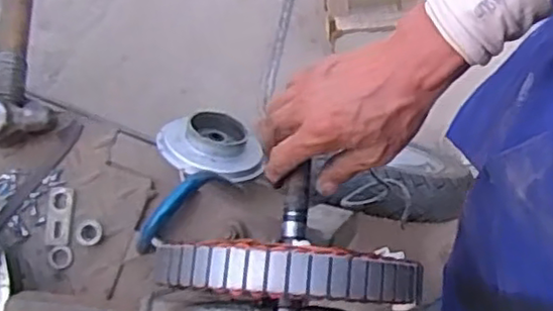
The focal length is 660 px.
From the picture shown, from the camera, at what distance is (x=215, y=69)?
155.2cm

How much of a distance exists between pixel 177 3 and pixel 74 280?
3.146 ft

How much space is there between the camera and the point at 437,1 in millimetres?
444

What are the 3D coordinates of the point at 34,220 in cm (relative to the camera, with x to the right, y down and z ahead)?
(-25.3, 6.8, 73.2)

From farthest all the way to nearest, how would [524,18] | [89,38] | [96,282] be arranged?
[89,38]
[96,282]
[524,18]

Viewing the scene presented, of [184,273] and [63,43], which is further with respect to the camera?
[63,43]

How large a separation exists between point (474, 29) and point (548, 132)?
0.09 metres

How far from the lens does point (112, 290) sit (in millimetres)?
715

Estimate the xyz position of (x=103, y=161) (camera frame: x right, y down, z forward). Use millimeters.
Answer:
(-186, 5, 741)

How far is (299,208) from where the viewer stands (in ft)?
1.73

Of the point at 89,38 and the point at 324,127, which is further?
the point at 89,38

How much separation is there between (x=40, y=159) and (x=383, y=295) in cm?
45.0

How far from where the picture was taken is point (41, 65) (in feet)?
5.16

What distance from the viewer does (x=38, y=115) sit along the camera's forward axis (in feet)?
2.33

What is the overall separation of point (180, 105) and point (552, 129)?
123.8 cm

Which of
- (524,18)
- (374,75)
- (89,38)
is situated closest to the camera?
(524,18)

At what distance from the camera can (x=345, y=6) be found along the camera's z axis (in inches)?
55.78

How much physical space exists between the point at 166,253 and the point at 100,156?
0.985ft

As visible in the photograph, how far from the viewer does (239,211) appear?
725 mm

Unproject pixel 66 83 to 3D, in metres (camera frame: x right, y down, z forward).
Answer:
(-0.461, -0.160, 1.508)

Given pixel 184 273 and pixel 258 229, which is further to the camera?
pixel 258 229

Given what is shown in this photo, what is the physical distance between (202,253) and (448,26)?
0.22 meters

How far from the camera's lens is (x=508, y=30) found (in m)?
0.43
